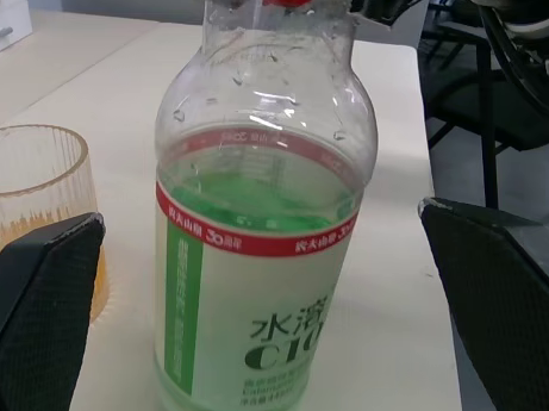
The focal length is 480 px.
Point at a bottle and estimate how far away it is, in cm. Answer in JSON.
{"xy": [268, 134], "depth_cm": 12.8}
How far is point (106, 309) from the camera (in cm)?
26.2
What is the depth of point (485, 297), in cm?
7.7
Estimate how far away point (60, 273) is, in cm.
7.6
